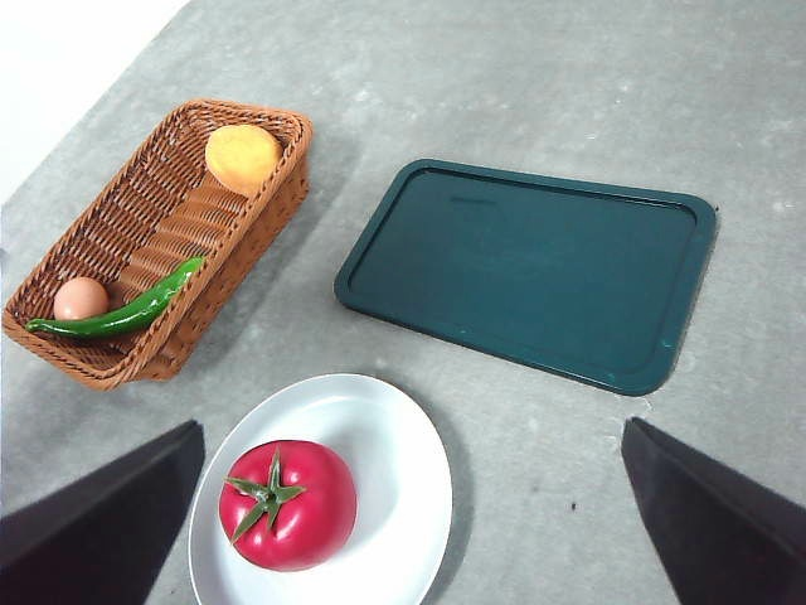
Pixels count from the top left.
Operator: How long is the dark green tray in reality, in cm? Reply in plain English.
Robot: I'd say 27.0 centimetres.
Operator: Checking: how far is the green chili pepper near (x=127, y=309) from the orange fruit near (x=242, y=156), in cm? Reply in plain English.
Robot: Best guess: 16.7 centimetres.
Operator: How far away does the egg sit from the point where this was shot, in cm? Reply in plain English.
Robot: Its depth is about 50.8 centimetres.
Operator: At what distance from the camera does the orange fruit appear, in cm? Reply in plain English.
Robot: Approximately 51.1 centimetres.
